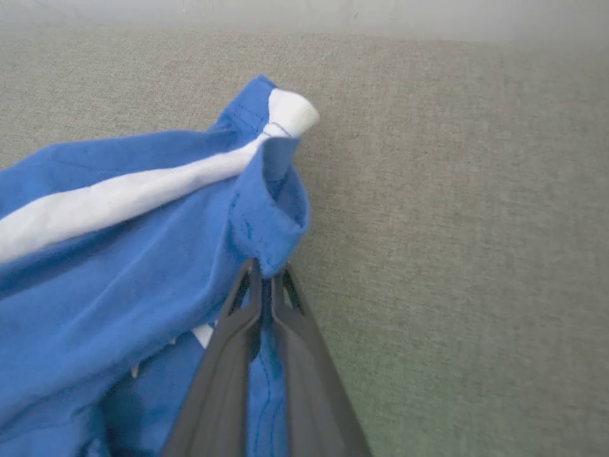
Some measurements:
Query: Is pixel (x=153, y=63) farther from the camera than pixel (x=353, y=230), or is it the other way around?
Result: pixel (x=153, y=63)
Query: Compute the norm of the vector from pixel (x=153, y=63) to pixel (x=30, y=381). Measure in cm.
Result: 19.7
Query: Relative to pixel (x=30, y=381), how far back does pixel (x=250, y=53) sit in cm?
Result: 10.2
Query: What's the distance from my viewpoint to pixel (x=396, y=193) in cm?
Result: 15.2
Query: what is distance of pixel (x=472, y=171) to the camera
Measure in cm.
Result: 15.6
